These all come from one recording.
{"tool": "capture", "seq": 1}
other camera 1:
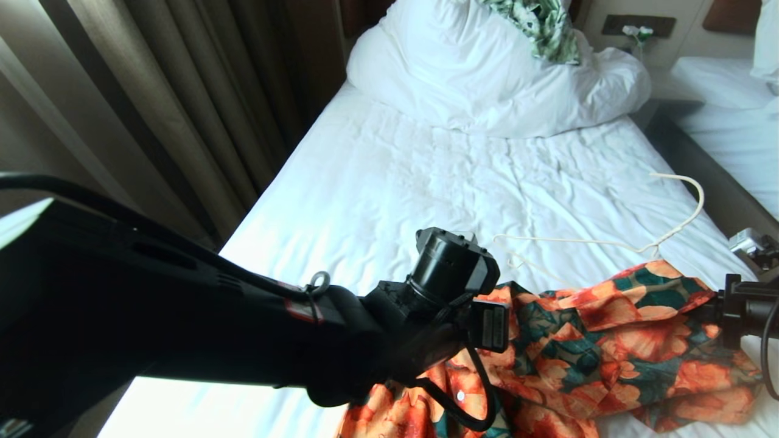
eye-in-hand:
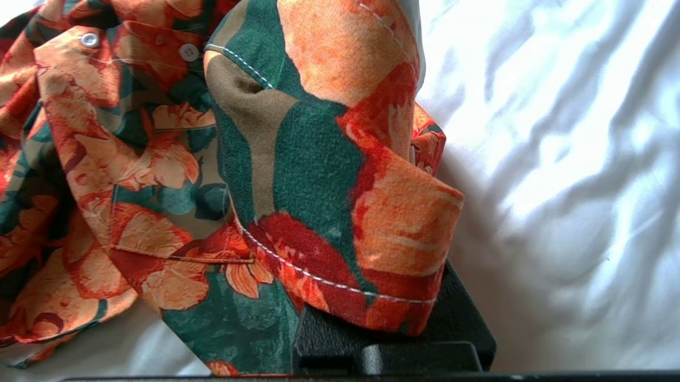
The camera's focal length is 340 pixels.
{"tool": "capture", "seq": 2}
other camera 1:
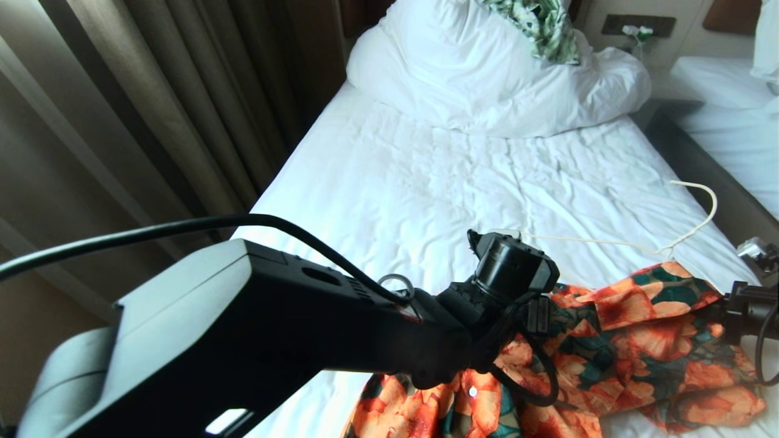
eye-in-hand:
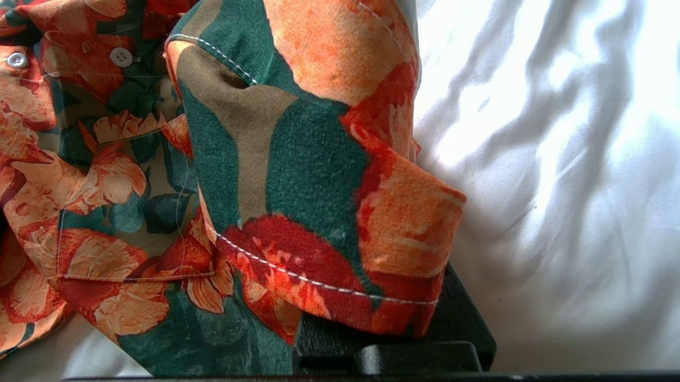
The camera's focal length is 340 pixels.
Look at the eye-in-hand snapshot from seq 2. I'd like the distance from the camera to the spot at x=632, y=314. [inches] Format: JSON {"estimate_in": 6.0}
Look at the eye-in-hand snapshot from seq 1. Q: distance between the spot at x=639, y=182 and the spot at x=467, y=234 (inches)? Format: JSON {"estimate_in": 4.0}
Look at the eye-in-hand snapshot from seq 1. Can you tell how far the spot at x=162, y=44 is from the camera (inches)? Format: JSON {"estimate_in": 8.6}
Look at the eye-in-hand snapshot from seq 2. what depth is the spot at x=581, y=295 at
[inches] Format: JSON {"estimate_in": 6.3}
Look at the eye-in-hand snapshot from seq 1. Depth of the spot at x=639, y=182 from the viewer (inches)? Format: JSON {"estimate_in": 7.7}
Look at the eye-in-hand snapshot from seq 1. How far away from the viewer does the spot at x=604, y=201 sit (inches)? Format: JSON {"estimate_in": 7.8}
